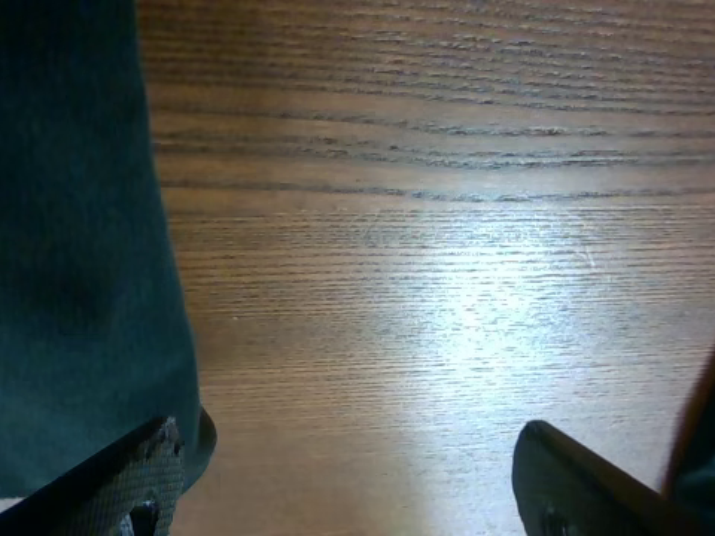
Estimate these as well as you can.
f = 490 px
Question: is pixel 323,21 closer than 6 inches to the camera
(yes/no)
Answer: yes

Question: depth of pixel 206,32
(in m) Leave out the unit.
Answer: 0.115

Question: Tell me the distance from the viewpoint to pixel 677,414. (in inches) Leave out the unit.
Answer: 8.6

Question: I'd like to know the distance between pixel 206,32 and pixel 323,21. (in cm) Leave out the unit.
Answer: 2.8

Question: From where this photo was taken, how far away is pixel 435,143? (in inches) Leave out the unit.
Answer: 5.4

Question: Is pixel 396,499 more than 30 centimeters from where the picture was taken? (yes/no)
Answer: no

